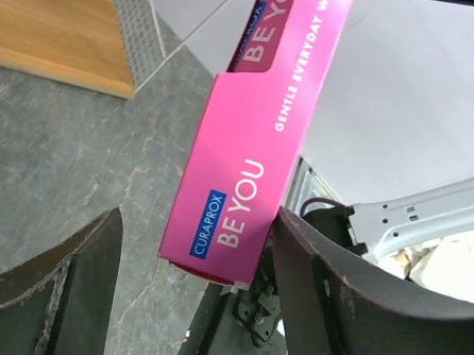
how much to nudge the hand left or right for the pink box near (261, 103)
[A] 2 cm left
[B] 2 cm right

B

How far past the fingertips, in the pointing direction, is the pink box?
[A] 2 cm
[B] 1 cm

A

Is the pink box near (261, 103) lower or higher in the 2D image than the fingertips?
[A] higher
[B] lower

A

